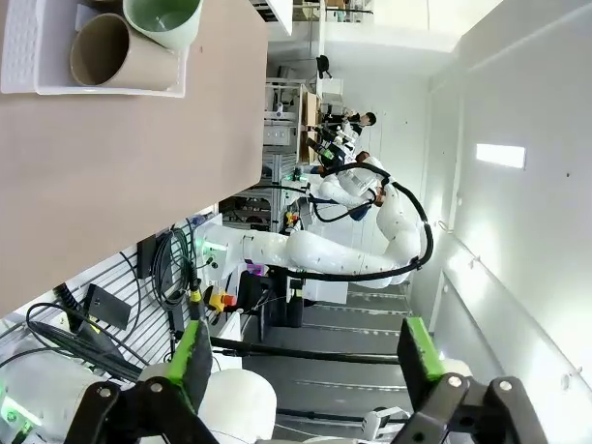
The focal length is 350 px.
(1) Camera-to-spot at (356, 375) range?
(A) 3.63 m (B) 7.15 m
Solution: (A) 3.63 m
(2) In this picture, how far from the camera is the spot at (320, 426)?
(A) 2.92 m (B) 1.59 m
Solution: (A) 2.92 m
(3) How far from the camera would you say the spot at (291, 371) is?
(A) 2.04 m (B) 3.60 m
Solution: (B) 3.60 m
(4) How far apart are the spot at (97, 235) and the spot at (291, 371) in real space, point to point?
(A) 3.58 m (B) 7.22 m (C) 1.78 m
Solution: (A) 3.58 m
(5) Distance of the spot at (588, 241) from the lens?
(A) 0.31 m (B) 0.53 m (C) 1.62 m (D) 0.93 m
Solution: (C) 1.62 m
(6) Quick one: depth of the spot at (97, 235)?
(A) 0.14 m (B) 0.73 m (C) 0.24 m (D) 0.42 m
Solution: (D) 0.42 m
